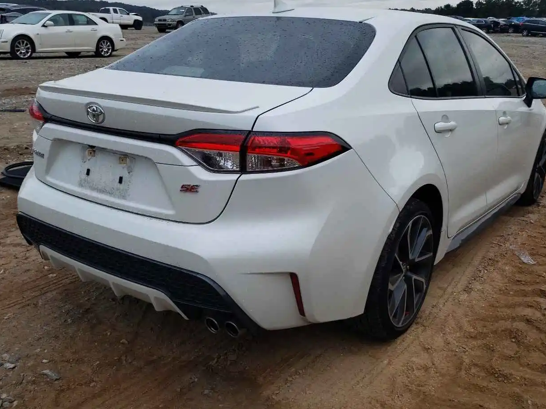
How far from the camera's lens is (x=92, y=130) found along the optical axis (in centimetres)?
266

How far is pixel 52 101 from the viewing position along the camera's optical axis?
9.25ft

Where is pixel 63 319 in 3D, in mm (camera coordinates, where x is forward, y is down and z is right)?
(3292, 632, -1156)

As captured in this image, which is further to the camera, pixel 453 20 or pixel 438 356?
pixel 453 20

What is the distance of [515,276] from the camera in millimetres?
3877

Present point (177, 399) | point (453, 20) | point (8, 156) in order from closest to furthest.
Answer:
1. point (177, 399)
2. point (453, 20)
3. point (8, 156)

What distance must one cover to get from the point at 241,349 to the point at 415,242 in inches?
41.0

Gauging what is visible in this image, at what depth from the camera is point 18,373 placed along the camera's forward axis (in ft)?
9.26

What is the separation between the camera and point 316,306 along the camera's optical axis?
2.46m

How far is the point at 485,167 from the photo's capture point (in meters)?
3.72

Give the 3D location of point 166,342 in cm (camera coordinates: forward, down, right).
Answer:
(308, 71, -55)

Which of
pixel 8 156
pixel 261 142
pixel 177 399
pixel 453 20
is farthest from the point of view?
pixel 8 156

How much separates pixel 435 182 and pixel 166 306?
4.87 feet

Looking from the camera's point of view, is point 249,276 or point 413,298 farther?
point 413,298

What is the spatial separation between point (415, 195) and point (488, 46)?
1.81m

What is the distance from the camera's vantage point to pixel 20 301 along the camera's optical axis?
3.47m

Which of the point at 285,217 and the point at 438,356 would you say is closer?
the point at 285,217

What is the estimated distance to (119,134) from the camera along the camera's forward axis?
254 cm

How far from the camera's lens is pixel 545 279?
3.81 meters

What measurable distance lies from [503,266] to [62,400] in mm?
2897

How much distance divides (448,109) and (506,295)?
1240mm

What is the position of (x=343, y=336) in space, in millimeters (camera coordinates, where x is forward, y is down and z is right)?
(3121, 694, 374)

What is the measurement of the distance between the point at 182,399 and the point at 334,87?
154 cm
